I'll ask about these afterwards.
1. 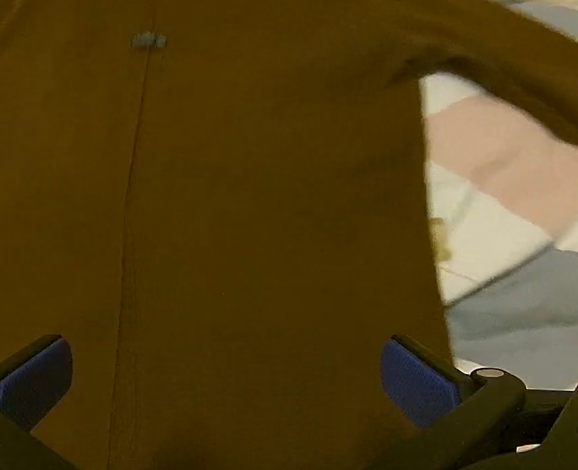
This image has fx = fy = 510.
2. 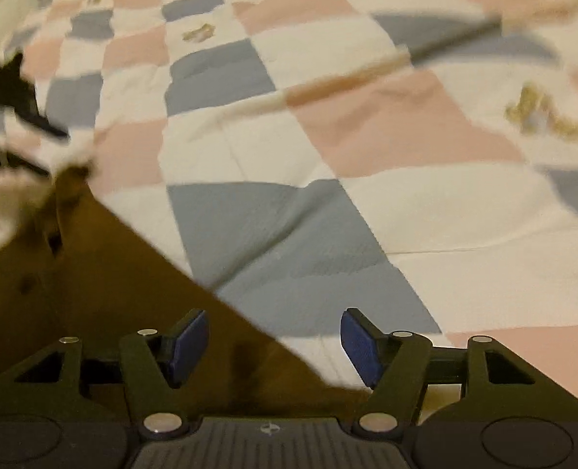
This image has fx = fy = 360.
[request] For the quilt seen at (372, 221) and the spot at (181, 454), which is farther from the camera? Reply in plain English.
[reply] Between the quilt seen at (372, 221) and the spot at (181, 454), the object deeper in the scene is the quilt seen at (372, 221).
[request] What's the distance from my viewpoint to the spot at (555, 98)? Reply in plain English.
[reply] Measured from the camera, the spot at (555, 98) is 23.0 cm away.
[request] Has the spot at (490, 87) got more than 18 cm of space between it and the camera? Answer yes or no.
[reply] Yes.
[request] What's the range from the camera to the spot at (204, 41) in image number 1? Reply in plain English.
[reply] The z-distance from the camera to the spot at (204, 41) in image number 1 is 38.1 cm.
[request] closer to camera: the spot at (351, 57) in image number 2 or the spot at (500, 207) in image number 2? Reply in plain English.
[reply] Of the spot at (351, 57) in image number 2 and the spot at (500, 207) in image number 2, the shallower in depth is the spot at (500, 207) in image number 2.
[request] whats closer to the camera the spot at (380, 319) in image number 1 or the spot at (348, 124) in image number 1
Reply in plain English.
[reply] Measured from the camera, the closer of the spot at (380, 319) in image number 1 and the spot at (348, 124) in image number 1 is the spot at (380, 319) in image number 1.
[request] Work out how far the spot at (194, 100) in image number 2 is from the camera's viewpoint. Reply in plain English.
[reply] Measured from the camera, the spot at (194, 100) in image number 2 is 35.1 cm away.
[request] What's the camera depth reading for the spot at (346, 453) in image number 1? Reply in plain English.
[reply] The spot at (346, 453) in image number 1 has a depth from the camera of 27.0 cm.
